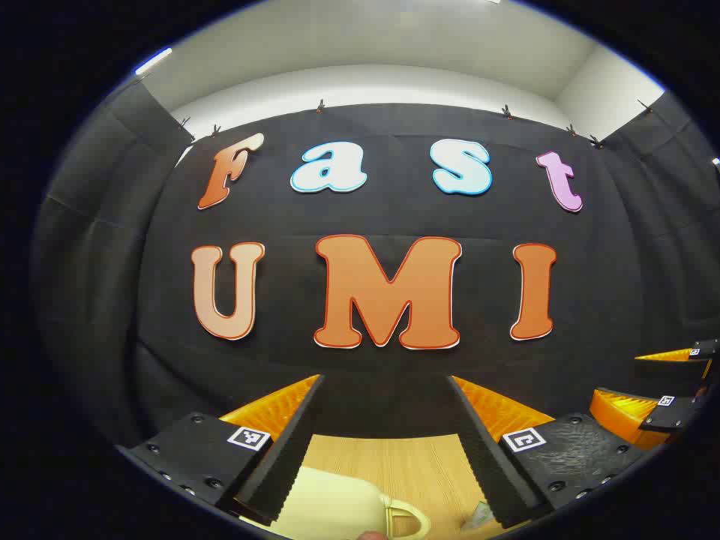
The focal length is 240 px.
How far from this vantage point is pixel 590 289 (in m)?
0.573

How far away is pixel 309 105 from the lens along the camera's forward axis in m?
0.781

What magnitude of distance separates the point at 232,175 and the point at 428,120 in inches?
29.39

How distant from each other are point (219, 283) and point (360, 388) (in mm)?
572

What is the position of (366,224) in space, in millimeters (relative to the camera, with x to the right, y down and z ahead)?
(16, -146, 667)

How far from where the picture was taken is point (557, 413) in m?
0.517

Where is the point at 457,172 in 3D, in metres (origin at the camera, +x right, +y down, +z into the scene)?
(0.303, -0.357, 0.663)

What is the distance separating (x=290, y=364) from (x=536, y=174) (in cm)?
111.7

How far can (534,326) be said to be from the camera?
22.86 inches

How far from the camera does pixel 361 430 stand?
608 mm

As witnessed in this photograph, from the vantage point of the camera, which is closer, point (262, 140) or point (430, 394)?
point (430, 394)

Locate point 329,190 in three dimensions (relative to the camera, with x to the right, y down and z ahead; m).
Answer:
(-0.097, -0.274, 0.688)

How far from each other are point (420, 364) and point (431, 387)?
0.095m

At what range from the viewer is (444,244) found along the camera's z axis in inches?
25.06

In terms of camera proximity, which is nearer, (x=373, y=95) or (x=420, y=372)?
(x=420, y=372)

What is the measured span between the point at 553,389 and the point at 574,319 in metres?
0.300

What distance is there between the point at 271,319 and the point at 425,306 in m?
0.445

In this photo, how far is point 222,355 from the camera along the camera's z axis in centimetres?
66.5

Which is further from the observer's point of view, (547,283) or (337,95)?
(337,95)

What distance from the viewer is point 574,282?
0.584 meters

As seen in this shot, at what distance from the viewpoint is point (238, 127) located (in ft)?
2.524
